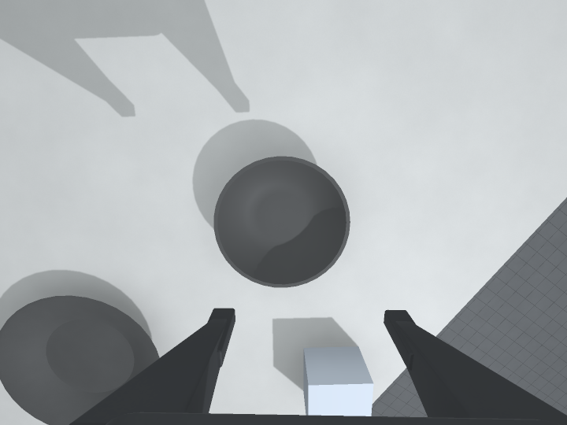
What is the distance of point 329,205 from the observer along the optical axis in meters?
0.226

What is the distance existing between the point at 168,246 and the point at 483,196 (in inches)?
10.91

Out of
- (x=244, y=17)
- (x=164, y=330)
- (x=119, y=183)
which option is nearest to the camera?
(x=244, y=17)

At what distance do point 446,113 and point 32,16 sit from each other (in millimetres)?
320

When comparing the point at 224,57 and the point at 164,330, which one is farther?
the point at 164,330

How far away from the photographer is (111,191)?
23.5cm

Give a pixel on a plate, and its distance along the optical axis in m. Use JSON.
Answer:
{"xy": [69, 356], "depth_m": 0.266}

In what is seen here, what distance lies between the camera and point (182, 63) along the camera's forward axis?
0.214m

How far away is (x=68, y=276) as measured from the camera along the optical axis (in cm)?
25.1

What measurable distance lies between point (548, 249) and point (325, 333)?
45.59 inches

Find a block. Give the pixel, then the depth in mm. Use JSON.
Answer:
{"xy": [336, 382], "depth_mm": 233}

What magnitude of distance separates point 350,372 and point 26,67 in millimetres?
355

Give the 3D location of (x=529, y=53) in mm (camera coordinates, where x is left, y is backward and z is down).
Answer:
(-190, -217, -123)

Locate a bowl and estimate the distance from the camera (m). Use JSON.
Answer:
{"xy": [281, 222], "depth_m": 0.240}

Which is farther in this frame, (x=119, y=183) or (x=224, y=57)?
(x=119, y=183)

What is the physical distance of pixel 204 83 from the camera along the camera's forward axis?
0.712ft

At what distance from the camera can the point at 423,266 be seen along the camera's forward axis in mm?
256

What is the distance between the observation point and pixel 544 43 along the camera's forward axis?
216 millimetres

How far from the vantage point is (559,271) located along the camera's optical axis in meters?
1.018

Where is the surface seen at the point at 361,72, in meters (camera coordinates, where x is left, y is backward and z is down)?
(-0.061, -0.218, -0.109)
